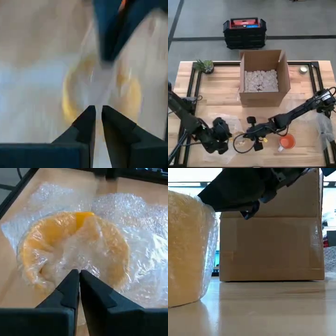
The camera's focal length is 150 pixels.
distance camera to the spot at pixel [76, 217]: 0.222 m.
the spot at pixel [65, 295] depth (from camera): 0.067 m.
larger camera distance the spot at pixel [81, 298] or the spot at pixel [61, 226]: The spot at pixel [61, 226].
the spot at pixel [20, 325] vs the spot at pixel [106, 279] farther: The spot at pixel [106, 279].
